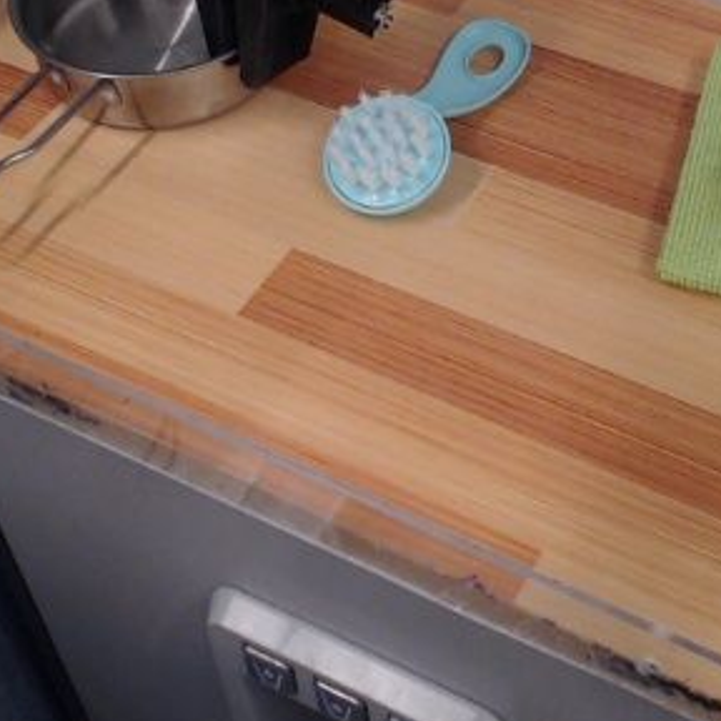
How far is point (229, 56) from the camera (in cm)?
50.3
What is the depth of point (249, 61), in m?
0.492
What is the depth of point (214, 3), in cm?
48.5
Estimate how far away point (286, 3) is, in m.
0.472
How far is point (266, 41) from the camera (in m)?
0.479
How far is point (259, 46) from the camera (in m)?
0.483
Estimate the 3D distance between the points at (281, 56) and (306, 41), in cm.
1.1
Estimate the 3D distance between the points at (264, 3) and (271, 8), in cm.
0.3
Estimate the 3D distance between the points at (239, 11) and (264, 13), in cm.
2.7
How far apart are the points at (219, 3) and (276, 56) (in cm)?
2.5
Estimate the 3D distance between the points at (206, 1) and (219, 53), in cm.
2.0
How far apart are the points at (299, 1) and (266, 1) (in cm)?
1.2
